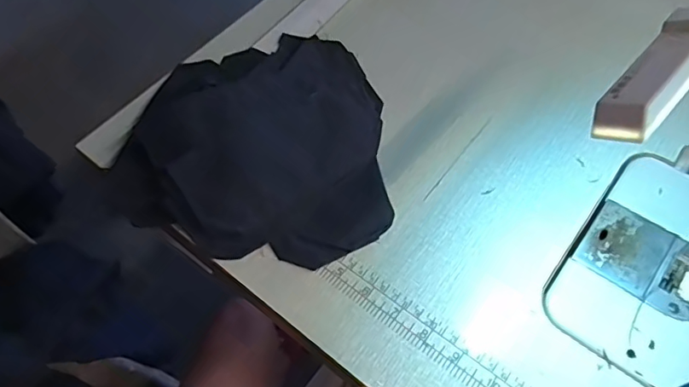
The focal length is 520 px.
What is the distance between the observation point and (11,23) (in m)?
1.351

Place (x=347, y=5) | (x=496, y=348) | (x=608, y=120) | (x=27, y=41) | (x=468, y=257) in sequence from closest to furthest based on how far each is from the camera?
1. (x=608, y=120)
2. (x=496, y=348)
3. (x=468, y=257)
4. (x=347, y=5)
5. (x=27, y=41)

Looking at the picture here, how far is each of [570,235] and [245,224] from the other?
246 millimetres

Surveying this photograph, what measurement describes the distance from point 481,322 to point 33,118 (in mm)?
1610

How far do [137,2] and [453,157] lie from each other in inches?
63.02

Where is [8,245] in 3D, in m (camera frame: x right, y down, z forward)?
(-0.504, 0.079, 0.778)

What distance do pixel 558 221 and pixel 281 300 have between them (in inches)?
8.71

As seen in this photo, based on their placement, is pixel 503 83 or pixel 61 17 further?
pixel 61 17

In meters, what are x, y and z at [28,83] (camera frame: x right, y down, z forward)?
(-0.901, -0.313, 1.480)

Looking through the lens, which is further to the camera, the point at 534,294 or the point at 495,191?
the point at 495,191

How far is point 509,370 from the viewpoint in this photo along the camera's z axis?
345 mm

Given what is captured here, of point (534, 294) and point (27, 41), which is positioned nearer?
point (534, 294)

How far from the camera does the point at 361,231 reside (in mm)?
397

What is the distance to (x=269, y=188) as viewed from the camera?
398 mm

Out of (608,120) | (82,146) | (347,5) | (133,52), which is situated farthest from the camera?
(133,52)

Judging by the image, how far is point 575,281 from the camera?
1.236 feet

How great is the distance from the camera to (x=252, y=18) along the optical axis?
0.522 meters

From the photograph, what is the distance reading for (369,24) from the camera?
20.60 inches

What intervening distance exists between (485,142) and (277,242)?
19.7 centimetres

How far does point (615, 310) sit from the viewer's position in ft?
1.194

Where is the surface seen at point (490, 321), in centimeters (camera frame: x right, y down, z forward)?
(10.2, 9.0, 36.3)

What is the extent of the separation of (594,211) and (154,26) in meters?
1.746

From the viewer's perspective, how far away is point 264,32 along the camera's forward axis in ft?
1.673
